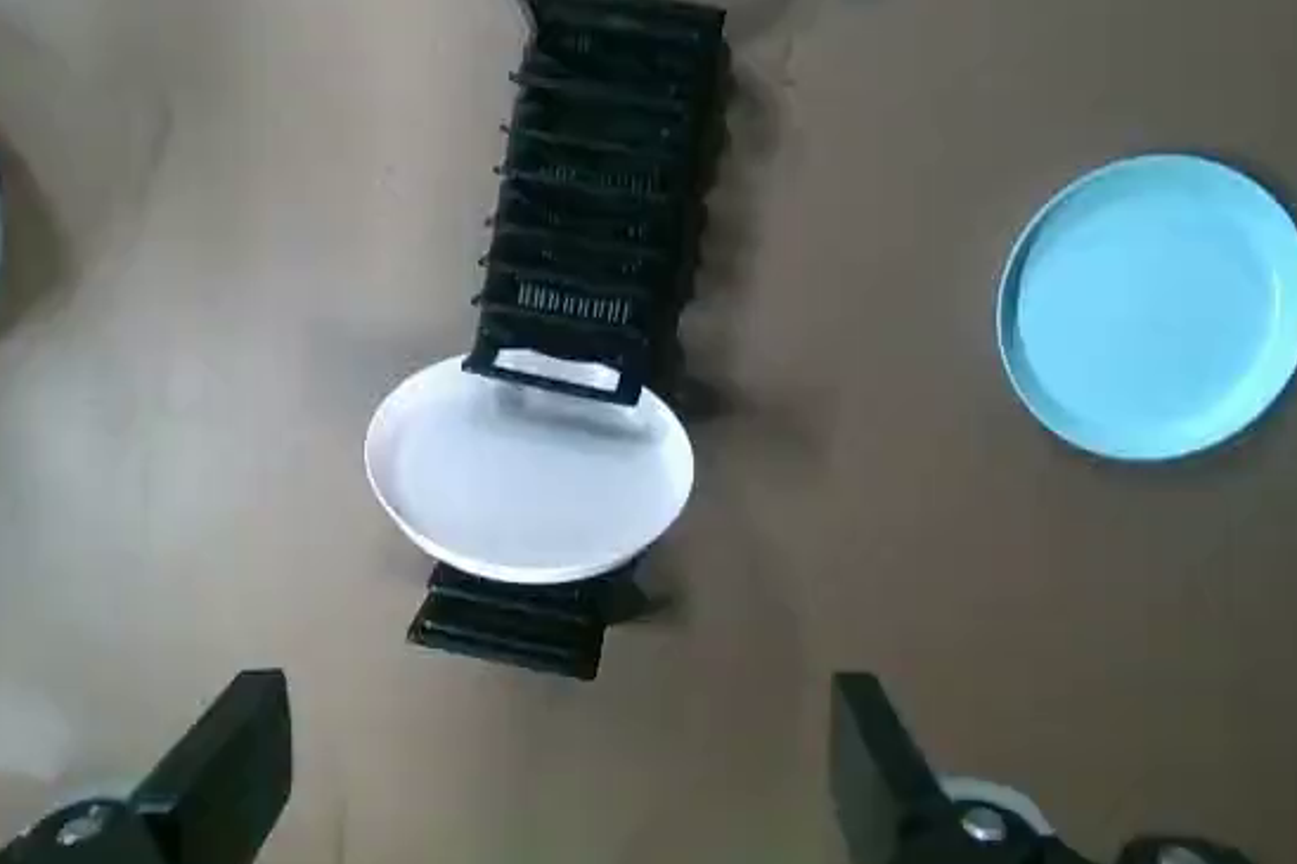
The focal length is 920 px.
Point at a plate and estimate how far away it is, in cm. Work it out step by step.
Pixel: (1160, 306)
Opposite edges: (1157, 155), (1157, 460)
Apparent size = 460 − 155 = 305 px
Actual size ≈ 18.9 cm
Distance = focal length × actual size / apparent size = 920 × 18.9 / 305 = 57.0 cm
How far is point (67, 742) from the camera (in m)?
0.688
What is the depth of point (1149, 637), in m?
0.604
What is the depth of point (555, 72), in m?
0.552
